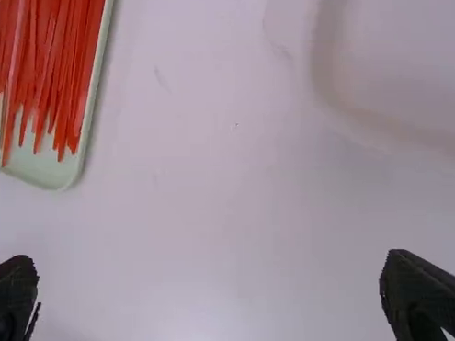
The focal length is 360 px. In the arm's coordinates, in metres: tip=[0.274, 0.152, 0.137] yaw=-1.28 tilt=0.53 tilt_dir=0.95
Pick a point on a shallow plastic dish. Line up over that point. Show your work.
Shallow plastic dish: pixel (385, 8)
Spot straight below the gripper: (293, 179)
Offset right in the picture ≈ 0.059 m
Offset up in the picture ≈ 0.113 m
Picture right, in the arm's axes = (cos(yaw), sin(yaw)) = (cos(-1.28), sin(-1.28)) = (0.287, -0.958)
Picture up, in the arm's axes = (-sin(yaw), cos(yaw)) = (0.958, 0.287)
Move = offset right * picture right + offset up * picture up = 0.059 * (0.287, -0.958) + 0.113 * (0.958, 0.287) = (0.125, -0.024) m
Target = tip + move = (0.274, 0.152) + (0.125, -0.024) = (0.399, 0.128) m
Distance to move = sqrt(0.125^2 + (-0.024)^2) = 0.127 m
Lined up before the move (within 0.02 m)? 0.127 >= 0.02, so no
